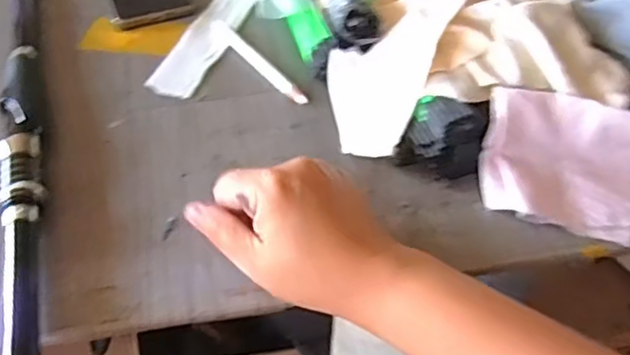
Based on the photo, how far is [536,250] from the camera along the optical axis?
396 millimetres

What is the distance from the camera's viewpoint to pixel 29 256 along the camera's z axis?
1.169 ft

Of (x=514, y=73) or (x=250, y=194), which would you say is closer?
(x=250, y=194)

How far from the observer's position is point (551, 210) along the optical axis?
1.342 feet

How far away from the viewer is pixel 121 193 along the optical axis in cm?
40.8

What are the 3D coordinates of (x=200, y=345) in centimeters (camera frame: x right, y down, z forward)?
(-16.4, 23.3, 88.2)

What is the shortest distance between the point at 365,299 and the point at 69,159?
231mm

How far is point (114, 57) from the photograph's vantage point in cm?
51.1

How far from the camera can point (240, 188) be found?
34.1cm

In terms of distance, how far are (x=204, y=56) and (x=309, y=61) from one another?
0.088 metres

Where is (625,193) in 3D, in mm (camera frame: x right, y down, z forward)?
(192, 8, 423)

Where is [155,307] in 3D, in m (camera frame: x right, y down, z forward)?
(-0.091, 0.073, 0.352)

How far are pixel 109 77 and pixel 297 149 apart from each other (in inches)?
6.83

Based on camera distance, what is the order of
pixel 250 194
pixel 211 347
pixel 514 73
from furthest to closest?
1. pixel 211 347
2. pixel 514 73
3. pixel 250 194

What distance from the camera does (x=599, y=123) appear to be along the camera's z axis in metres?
0.419

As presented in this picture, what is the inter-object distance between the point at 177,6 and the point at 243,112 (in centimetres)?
16.1

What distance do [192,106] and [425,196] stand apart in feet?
0.607

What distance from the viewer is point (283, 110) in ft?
1.548

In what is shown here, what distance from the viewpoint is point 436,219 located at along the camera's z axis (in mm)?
404

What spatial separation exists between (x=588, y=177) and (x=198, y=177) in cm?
25.0

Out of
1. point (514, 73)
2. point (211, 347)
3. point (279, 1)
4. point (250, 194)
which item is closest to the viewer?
point (250, 194)

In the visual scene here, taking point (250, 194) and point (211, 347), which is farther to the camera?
point (211, 347)
